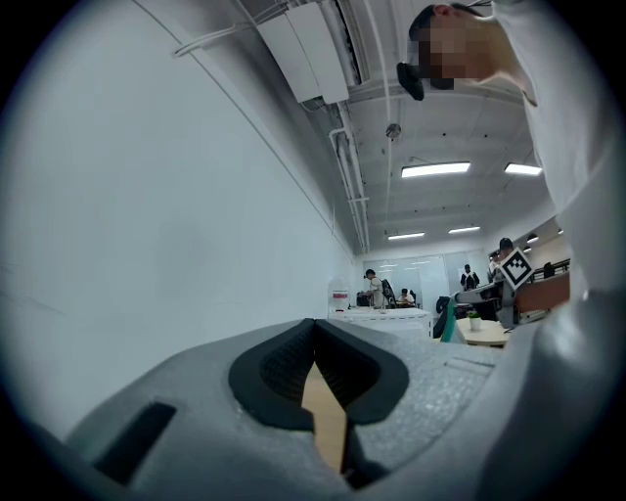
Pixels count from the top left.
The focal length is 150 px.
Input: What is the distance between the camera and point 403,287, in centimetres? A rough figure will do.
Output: It's about 452 cm away.
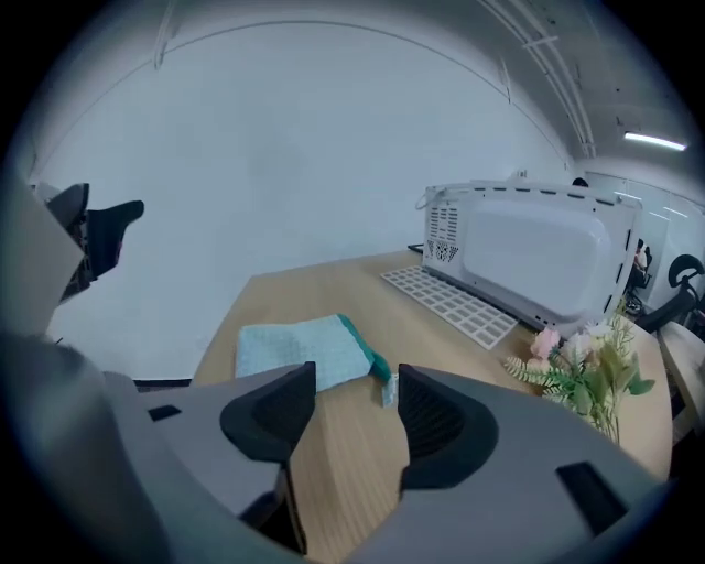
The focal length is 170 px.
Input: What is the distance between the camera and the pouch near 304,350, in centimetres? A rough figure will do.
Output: It's about 22 cm away.
